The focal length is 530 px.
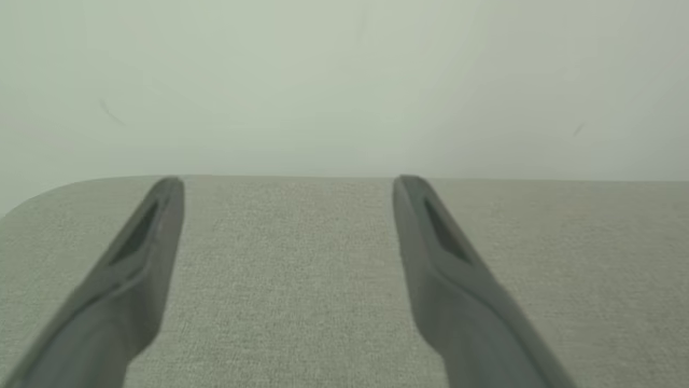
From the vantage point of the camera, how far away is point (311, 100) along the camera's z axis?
25.80 inches

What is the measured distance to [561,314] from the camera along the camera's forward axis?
33.9 cm

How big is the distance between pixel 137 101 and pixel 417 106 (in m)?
0.358

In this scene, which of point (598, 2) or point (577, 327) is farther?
point (598, 2)

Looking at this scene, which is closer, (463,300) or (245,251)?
(463,300)

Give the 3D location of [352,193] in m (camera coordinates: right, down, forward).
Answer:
(0.007, -0.001, 0.488)

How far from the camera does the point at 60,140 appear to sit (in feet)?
2.186

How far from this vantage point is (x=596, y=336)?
32.2 centimetres

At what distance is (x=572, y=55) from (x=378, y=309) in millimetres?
463

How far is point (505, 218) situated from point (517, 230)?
23mm

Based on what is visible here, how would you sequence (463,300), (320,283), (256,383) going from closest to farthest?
1. (463,300)
2. (256,383)
3. (320,283)

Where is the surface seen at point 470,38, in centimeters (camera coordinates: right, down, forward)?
(14.8, -18.5, 63.1)

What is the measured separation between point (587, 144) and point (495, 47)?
7.02 inches

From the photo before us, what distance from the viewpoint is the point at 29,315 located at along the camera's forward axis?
327 mm

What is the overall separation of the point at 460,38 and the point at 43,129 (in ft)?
1.806

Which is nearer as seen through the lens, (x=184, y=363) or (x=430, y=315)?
(x=430, y=315)

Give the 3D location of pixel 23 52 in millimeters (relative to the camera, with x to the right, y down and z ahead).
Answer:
(-409, -181, 615)

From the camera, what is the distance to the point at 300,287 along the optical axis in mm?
355

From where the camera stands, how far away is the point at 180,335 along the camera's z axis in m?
0.313

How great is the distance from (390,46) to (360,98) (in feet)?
0.235

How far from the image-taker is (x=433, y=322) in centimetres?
9.2

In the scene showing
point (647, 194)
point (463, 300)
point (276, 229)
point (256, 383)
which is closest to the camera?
point (463, 300)

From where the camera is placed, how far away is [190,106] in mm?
653
